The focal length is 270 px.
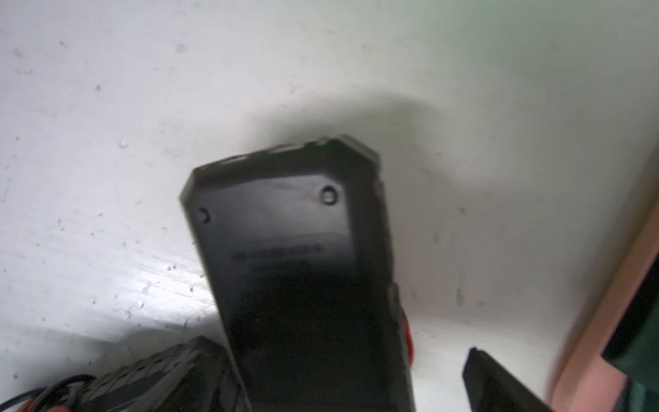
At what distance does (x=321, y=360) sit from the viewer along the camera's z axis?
0.088 meters

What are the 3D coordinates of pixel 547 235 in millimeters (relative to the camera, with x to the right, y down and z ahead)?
(106, 14, 126)

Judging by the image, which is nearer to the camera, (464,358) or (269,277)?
(269,277)

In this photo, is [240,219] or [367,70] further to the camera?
[367,70]

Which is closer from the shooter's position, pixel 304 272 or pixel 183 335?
pixel 304 272

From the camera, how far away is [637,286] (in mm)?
115

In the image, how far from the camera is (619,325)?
0.118 metres

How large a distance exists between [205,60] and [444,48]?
0.349 feet

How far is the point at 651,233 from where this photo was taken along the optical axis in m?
0.118

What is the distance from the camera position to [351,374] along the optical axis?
0.088 m

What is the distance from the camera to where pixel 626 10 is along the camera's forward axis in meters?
0.118

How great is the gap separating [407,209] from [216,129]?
0.094 meters

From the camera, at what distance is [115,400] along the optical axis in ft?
0.338

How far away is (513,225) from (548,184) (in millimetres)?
24

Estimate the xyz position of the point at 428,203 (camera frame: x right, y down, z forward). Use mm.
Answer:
(47, -1, 126)

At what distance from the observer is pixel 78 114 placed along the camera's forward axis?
0.399ft

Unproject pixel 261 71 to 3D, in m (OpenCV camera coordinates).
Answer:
(-0.030, -0.055, 0.120)

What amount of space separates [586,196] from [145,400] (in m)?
0.189

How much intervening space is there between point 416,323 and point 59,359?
175mm

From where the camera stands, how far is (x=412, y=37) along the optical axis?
0.392 feet

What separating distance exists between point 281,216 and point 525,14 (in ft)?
0.453
